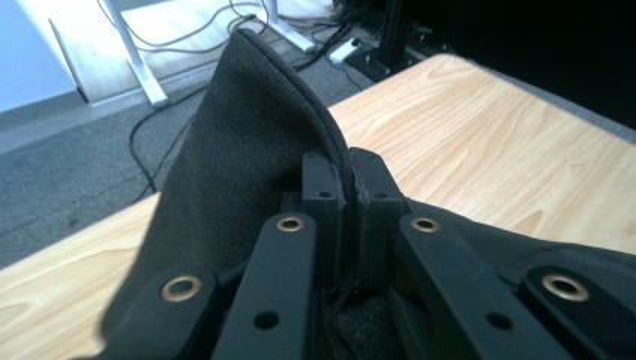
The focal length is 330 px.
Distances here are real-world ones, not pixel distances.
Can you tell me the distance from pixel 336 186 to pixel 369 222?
1.3 cm

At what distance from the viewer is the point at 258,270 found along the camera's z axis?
0.202 ft

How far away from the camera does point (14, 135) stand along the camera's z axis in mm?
1230

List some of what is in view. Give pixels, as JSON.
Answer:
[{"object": "pinched cloth", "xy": [255, 135]}]

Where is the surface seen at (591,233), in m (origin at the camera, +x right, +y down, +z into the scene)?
(0.219, 0.042, 0.258)

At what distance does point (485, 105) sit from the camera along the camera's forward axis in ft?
1.181

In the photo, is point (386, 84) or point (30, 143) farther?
point (30, 143)

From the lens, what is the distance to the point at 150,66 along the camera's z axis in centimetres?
151.0

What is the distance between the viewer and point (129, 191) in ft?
3.527

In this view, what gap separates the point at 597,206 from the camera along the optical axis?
27.5 centimetres

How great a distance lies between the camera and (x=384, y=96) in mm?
372

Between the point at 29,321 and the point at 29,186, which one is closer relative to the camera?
the point at 29,321

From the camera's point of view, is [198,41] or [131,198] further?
[198,41]

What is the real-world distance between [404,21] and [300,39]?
21.63 inches

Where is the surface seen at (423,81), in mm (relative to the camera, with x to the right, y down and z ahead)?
(127, -118, 390)

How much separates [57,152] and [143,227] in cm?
123.1

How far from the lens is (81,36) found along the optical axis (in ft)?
5.544

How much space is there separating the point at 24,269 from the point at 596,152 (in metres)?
0.503
